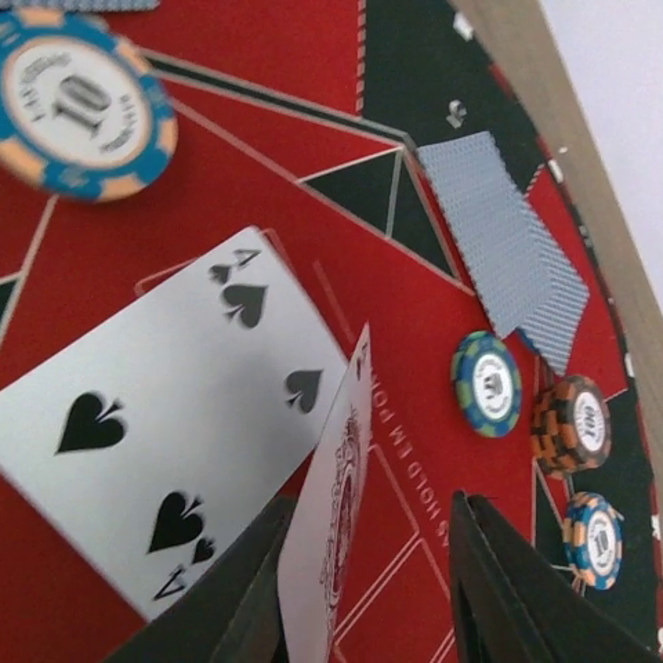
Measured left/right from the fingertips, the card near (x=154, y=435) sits two inches left.
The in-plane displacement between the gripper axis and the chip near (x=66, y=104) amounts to three inches left and three inches up.
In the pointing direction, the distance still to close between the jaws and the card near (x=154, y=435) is one inch.
